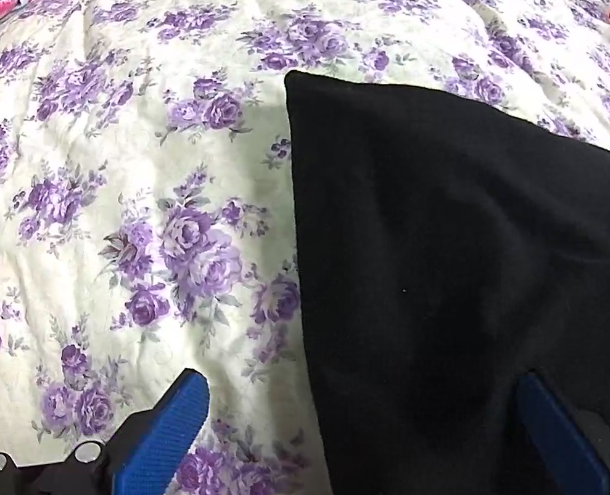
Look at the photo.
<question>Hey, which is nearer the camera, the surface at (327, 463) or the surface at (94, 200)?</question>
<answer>The closer one is the surface at (327, 463).</answer>
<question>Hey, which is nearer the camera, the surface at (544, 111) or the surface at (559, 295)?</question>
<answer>The closer one is the surface at (559, 295).</answer>
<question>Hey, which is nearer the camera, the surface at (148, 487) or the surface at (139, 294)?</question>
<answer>The closer one is the surface at (148, 487).</answer>
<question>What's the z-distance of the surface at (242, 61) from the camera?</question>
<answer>Looks like 0.212 m.</answer>
